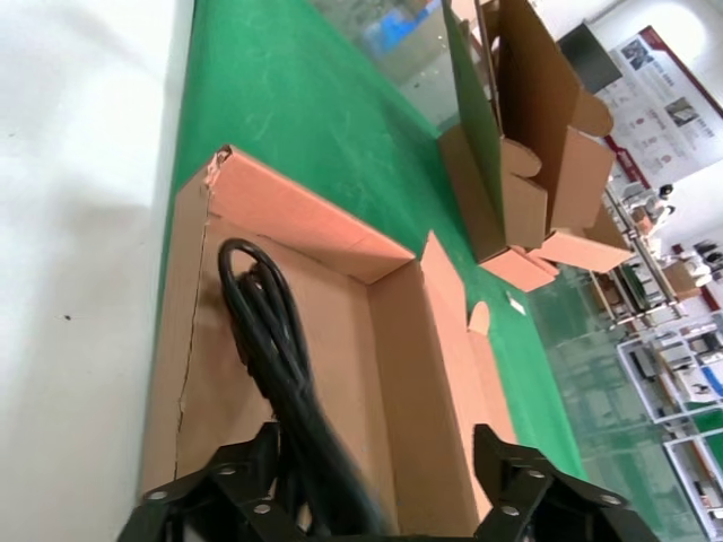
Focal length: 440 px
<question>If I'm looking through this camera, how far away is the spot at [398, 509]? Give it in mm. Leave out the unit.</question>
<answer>288</answer>
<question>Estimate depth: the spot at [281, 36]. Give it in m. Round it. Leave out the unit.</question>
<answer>0.46</answer>
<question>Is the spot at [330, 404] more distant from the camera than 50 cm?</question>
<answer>no</answer>
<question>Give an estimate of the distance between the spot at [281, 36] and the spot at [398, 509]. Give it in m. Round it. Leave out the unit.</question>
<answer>0.45</answer>
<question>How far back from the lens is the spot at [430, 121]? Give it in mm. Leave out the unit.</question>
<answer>796</answer>
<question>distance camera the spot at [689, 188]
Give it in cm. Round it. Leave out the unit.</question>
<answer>516</answer>
